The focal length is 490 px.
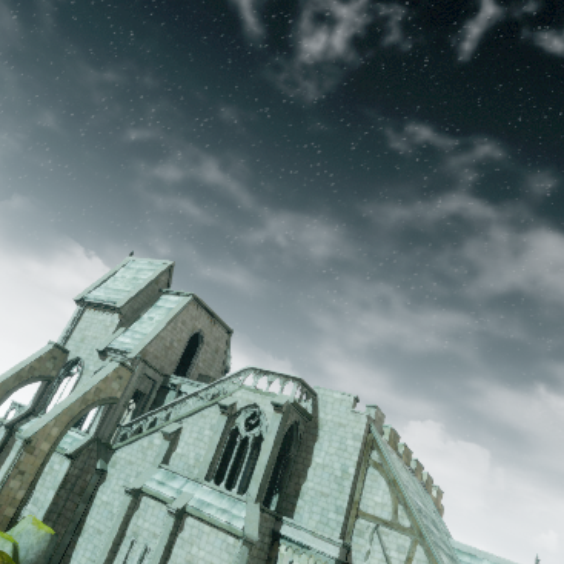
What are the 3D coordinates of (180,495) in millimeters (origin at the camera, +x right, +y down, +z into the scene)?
(-5383, 10696, 27029)

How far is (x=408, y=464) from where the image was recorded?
120ft

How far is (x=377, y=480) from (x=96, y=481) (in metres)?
16.3

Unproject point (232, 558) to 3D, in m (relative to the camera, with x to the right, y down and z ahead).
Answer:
(-2.40, 12.31, 24.52)

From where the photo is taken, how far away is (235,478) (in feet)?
99.5

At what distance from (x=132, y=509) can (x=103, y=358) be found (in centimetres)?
1085

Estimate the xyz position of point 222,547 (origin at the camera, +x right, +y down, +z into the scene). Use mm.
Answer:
(-2950, 12083, 24948)

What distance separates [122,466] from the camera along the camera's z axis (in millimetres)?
30661

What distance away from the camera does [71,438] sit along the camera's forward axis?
3180 cm

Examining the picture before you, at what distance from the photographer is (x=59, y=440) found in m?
28.9

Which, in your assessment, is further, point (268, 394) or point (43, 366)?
point (43, 366)

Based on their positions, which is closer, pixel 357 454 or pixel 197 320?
pixel 357 454

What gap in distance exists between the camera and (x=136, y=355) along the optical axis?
33256 millimetres

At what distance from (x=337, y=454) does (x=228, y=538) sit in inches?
281

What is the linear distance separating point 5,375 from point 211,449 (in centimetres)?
1556

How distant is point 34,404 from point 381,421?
23.5 m

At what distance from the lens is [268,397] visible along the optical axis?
28860 mm

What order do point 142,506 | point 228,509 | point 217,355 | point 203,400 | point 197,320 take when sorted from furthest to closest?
point 217,355
point 197,320
point 203,400
point 142,506
point 228,509

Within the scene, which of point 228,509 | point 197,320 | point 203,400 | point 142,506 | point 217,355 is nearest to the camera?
point 228,509

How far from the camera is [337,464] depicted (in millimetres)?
28403

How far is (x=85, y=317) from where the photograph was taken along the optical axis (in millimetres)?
38075

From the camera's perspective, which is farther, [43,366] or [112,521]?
[43,366]

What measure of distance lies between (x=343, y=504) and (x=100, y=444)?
48.5ft
